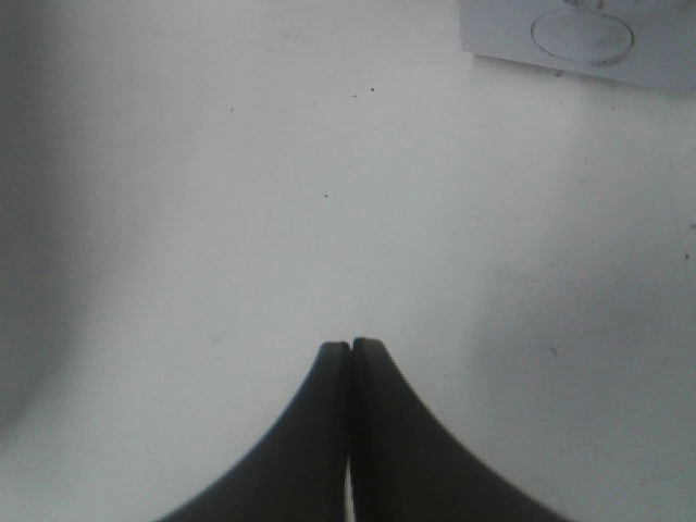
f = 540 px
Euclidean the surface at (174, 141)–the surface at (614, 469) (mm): 258
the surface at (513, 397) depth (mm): 236
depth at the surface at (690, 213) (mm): 232
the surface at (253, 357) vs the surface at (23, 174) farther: surface at (23, 174)
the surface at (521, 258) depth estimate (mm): 244
